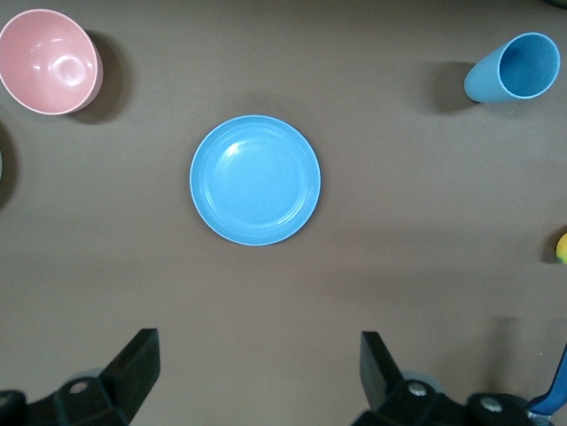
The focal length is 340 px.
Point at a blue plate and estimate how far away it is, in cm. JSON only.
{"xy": [254, 177], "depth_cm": 53.8}
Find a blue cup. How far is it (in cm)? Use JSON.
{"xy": [520, 70], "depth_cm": 47.9}
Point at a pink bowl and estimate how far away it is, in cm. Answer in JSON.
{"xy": [50, 59], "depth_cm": 50.3}
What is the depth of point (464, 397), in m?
0.607
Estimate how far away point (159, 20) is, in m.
0.509
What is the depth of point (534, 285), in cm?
57.6
